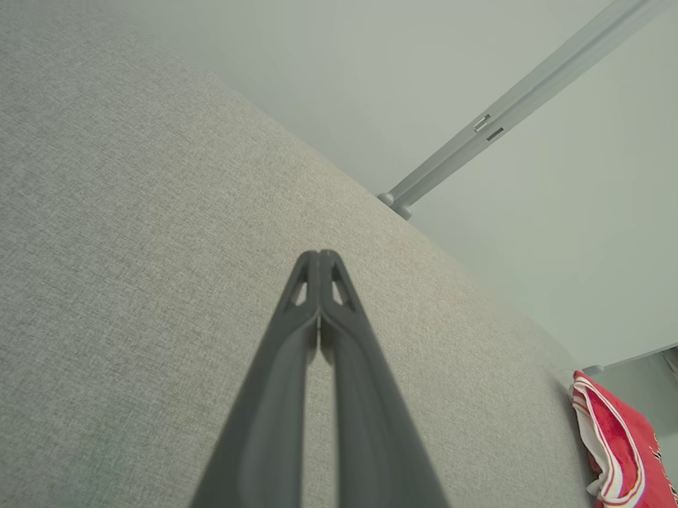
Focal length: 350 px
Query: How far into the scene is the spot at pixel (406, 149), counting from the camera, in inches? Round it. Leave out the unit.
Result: 29
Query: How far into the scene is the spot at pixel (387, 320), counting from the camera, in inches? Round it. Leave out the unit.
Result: 13
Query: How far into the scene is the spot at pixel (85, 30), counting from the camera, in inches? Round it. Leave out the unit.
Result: 11
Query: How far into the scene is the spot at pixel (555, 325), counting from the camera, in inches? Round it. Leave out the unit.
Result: 42
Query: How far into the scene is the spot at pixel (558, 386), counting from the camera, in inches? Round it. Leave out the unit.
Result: 20
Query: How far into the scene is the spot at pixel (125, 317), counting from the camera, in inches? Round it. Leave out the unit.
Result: 7
